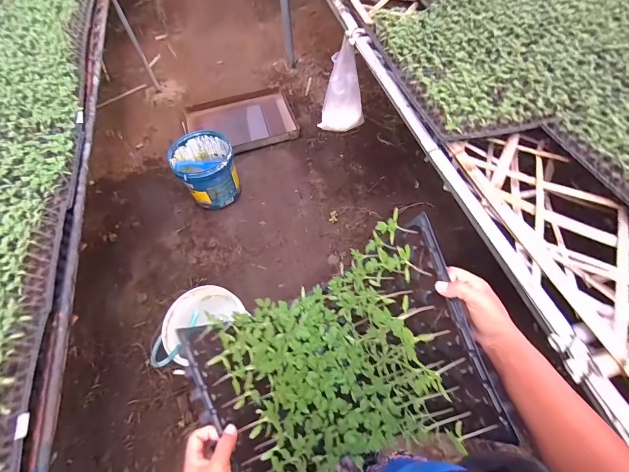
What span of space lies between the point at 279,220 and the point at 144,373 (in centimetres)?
94.5

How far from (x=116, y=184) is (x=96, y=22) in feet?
2.898

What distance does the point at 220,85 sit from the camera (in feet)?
7.397

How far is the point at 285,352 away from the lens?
21.65 inches

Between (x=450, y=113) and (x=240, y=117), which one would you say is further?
(x=240, y=117)

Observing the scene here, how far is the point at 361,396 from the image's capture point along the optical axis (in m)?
0.531

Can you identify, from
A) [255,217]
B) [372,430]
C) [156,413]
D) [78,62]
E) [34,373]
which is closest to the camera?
[372,430]

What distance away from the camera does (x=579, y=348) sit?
55.7cm

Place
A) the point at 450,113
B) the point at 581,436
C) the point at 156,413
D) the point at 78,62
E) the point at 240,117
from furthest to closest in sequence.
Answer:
the point at 240,117 > the point at 156,413 > the point at 78,62 > the point at 450,113 > the point at 581,436

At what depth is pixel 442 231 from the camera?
170.8cm

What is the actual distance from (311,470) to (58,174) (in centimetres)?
89.9

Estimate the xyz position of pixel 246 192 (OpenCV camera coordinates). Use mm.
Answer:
(-392, -251, 1806)

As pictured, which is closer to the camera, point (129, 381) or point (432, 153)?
point (432, 153)

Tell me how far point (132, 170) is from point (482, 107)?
1900mm

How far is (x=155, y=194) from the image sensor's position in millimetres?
1846

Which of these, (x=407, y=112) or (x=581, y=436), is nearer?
(x=581, y=436)

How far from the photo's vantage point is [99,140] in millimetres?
1989

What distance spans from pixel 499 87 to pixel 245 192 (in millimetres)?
1306

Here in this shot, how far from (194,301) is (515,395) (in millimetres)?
1134

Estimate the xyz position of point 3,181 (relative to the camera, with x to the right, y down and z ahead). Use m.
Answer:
(-0.787, -0.137, 0.797)

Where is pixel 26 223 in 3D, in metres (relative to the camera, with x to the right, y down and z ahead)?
(-0.641, -0.028, 0.700)

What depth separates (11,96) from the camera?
955 millimetres

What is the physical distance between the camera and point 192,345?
1.568 feet
